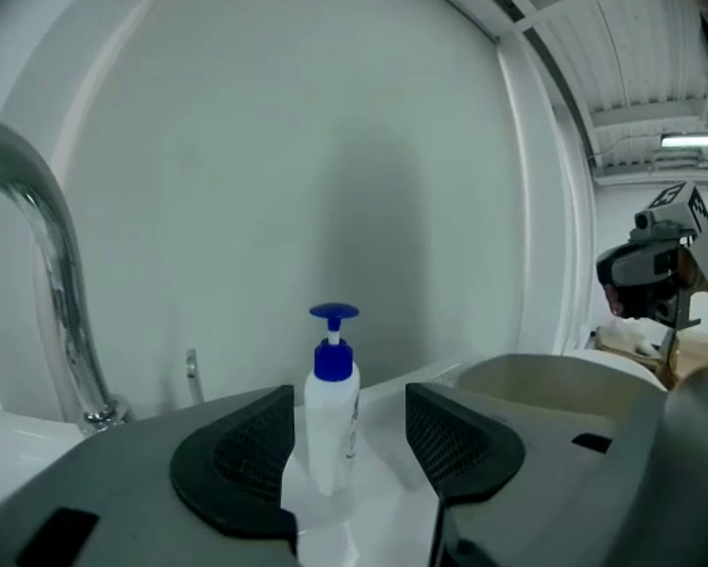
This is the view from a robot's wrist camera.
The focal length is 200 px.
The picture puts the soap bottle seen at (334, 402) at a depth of 131 mm.
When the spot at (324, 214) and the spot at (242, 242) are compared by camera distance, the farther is the spot at (324, 214).
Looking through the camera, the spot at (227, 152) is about 251 mm away.
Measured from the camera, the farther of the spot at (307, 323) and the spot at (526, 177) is the spot at (526, 177).
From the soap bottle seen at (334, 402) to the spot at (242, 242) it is 255 mm.
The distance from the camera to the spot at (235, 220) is 269 mm.
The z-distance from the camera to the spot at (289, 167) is 299 mm.
